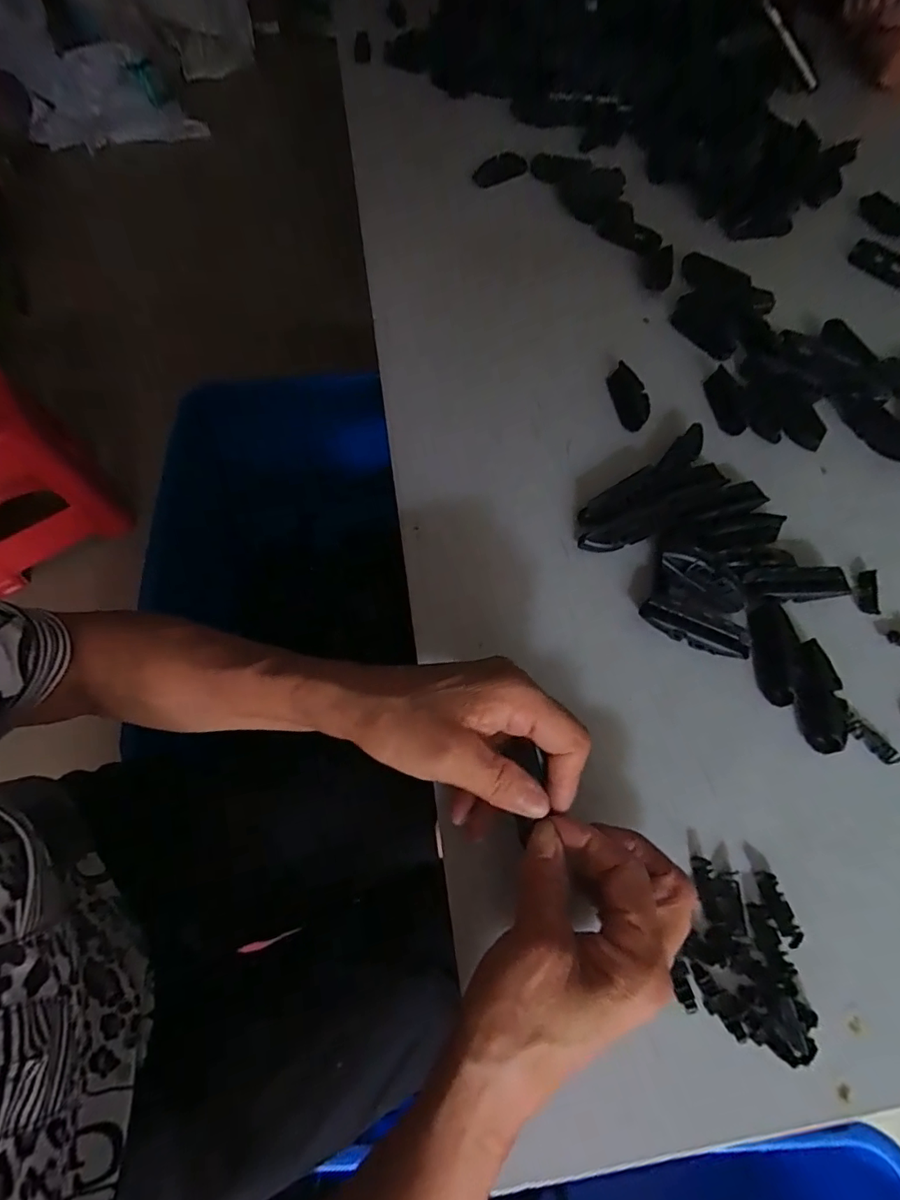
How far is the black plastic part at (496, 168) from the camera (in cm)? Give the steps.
Edges: (472, 180), (525, 159)
True size ≈ 6.7 cm
Size in pixels = √((525 - 472)² + (180 - 159)²) = 57 px
Focal length ≈ 540 px
Distance = focal length · true size / size in pixels = 540 · 6.7 / 57 = 63.5 cm
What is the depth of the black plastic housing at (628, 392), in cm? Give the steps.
Edges: (616, 364), (641, 429)
True size ≈ 5.8 cm
Size in pixels = √((641 - 616)² + (429 - 364)²) = 70 px
Distance = focal length · true size / size in pixels = 540 · 5.8 / 70 = 44.7 cm
